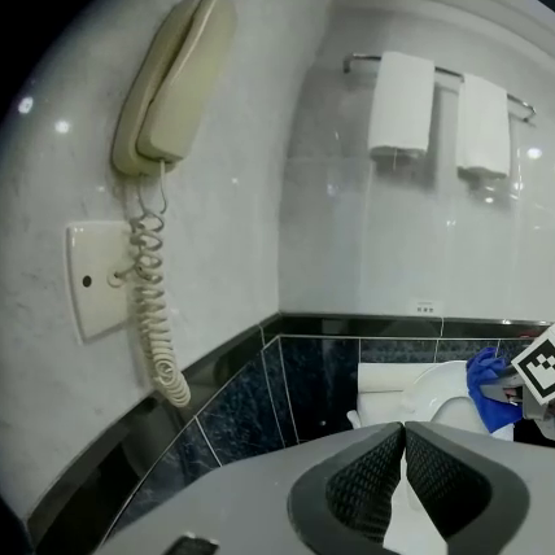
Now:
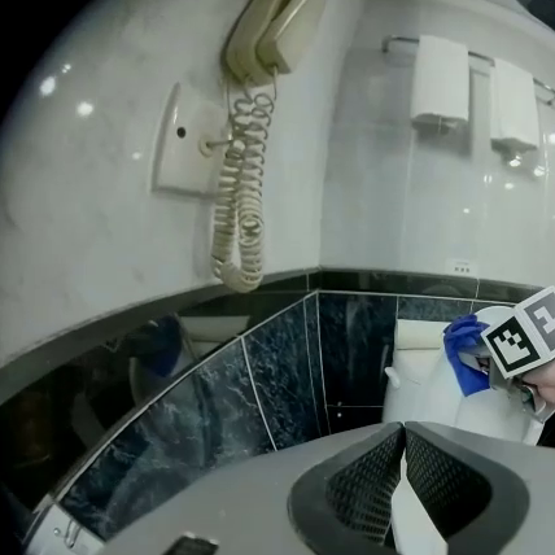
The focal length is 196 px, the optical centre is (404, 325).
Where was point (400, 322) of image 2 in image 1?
[361, 365]
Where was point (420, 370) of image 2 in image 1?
[383, 413]
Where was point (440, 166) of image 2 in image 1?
[400, 201]
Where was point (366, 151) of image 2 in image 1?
[321, 188]
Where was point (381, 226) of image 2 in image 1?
[339, 269]
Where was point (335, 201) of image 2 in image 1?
[291, 244]
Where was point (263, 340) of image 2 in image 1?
[218, 410]
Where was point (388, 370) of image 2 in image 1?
[351, 414]
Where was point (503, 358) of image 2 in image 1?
moved
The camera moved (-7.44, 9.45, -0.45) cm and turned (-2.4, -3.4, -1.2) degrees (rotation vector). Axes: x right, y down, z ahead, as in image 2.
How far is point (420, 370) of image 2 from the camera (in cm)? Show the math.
Same point in image 1: (383, 413)
Lens distortion: too large to triangulate
Depth by eye ≈ 45.9 cm
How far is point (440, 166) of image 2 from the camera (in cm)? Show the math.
Same point in image 1: (400, 201)
Lens distortion: too large to triangulate
Depth by eye ≈ 44.4 cm
